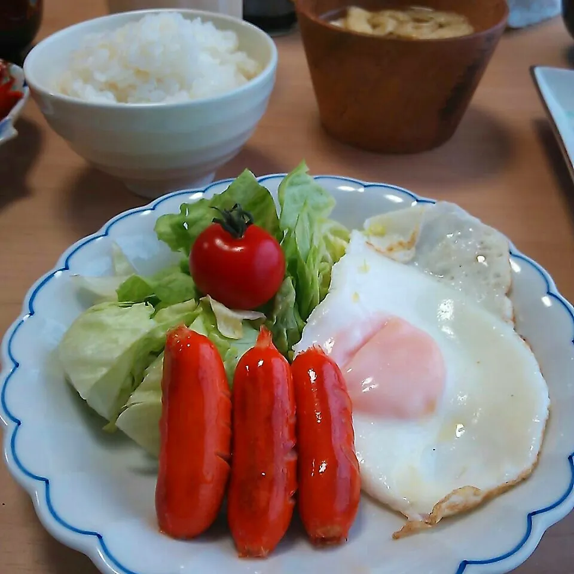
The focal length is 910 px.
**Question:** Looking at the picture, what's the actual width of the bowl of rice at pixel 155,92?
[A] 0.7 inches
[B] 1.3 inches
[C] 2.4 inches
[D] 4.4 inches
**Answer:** D

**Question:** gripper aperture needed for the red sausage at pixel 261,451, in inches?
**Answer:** 0.8 inches.

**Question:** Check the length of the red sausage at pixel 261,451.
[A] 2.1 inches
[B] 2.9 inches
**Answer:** B

